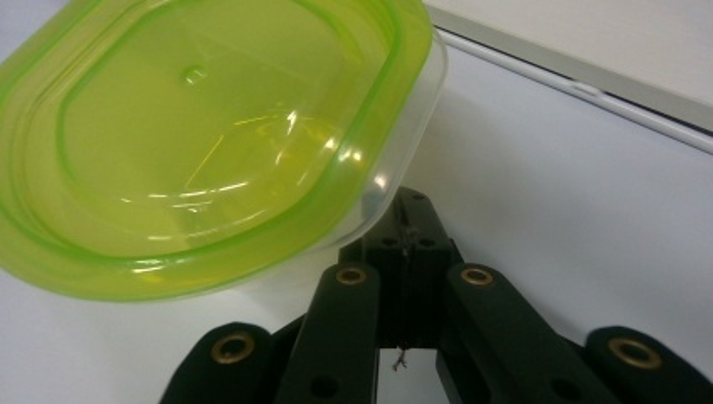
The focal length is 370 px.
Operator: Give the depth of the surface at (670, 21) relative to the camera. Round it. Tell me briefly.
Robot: Roughly 5 inches.
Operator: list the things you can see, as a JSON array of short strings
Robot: ["plastic container with lid", "black gripper", "white surface"]
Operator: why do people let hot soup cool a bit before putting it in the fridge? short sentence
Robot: So it doesn't warm up the other food in there.
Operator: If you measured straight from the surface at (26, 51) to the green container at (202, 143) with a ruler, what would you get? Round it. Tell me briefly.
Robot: 5 inches
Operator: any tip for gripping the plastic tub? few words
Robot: Grip gently, avoid crushing it.
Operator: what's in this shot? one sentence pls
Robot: A black robot gripper is next to a clear plastic container with a translucent green lid, on a white surface.
